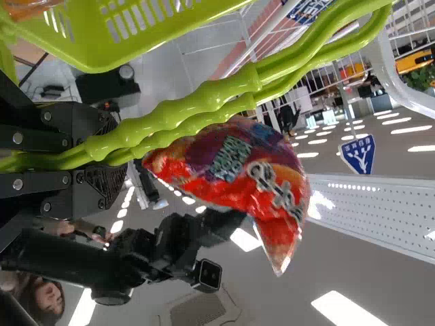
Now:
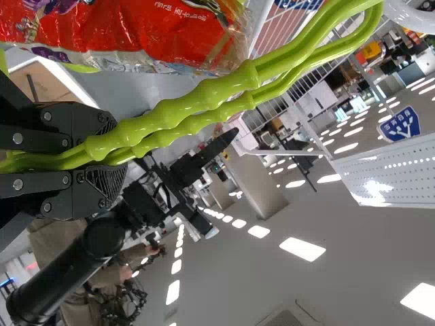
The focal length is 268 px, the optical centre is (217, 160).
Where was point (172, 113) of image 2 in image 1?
moved
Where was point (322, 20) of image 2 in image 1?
moved
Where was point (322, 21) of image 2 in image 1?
moved
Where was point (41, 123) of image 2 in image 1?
on the gripper
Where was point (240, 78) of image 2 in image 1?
moved
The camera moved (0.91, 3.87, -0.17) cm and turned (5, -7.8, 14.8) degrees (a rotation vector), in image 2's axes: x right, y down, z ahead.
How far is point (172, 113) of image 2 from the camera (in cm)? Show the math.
Match in image 1: it moved, so can't triangulate
Depth by eye ≈ 11.9 cm
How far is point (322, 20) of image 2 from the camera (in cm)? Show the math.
Match in image 1: it moved, so can't triangulate
Depth by eye ≈ 10.8 cm
